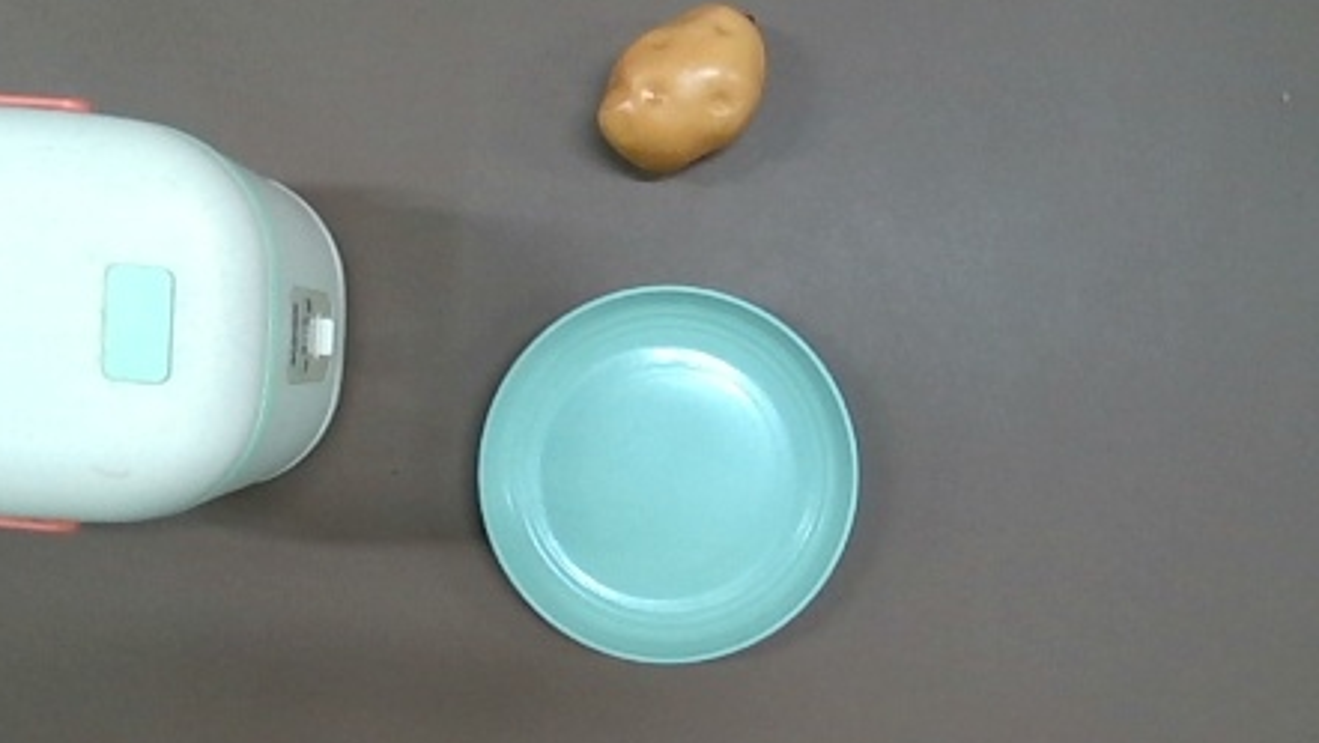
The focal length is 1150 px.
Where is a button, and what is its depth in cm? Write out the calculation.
Position in the image: (138, 293)
Edges: (137, 267), (137, 380)
Apparent span = 380 - 267 = 113 px
Real span ~ 4.3 cm
Distance from the camera = focal length * real span / apparent span = 1150 * 4.3 / 113 = 43.8 cm
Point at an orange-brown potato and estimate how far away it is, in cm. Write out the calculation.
Position in the image: (690, 82)
Edges: (604, 130), (762, 51)
Apparent span = sqrt((762 - 604)**2 + (130 - 51)**2) = 177 px
Real span ~ 8.6 cm
Distance from the camera = focal length * real span / apparent span = 1150 * 8.6 / 177 = 55.9 cm
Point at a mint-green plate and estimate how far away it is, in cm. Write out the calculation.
Position in the image: (669, 455)
Edges: (481, 474), (854, 474)
Apparent span = 854 - 481 = 373 px
Real span ~ 19.6 cm
Distance from the camera = focal length * real span / apparent span = 1150 * 19.6 / 373 = 60.4 cm
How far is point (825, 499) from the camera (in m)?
0.610
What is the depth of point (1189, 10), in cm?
60.1
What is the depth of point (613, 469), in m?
0.619
